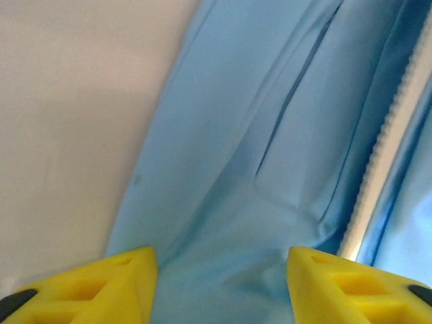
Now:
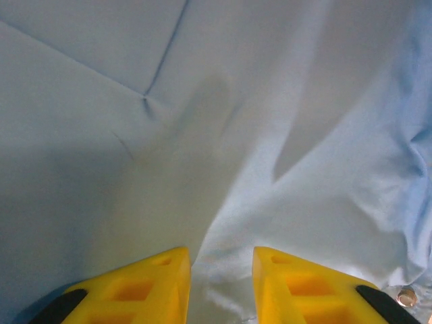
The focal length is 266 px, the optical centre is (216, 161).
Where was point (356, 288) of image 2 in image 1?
on the gripper
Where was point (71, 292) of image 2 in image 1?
on the gripper
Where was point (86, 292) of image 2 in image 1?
on the gripper
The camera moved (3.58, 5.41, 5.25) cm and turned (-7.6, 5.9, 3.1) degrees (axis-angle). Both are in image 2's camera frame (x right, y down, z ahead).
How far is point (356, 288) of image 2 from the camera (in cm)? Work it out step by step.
Match in image 1: it moves with the camera, so can't triangulate
Estimated depth ≈ 6.2 cm
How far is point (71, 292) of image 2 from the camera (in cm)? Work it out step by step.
Match in image 1: it moves with the camera, so can't triangulate
Estimated depth ≈ 6.3 cm
